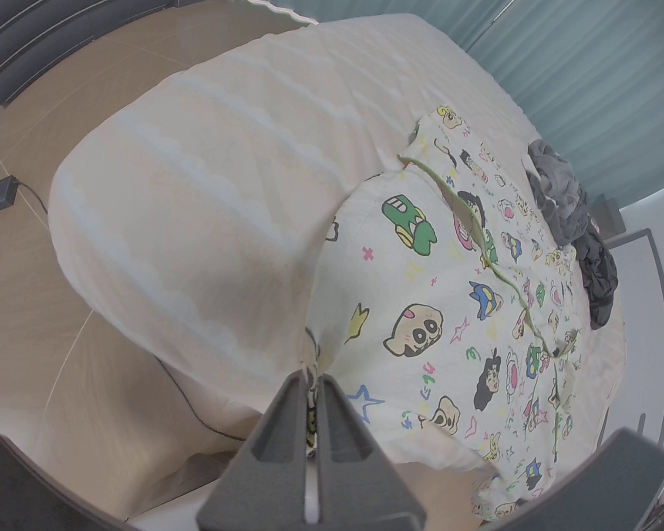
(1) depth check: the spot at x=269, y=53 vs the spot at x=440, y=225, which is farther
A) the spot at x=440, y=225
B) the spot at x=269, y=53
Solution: B
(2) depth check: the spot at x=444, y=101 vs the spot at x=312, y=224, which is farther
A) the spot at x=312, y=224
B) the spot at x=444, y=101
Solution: B
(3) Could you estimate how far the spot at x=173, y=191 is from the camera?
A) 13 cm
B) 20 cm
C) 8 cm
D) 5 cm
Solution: A
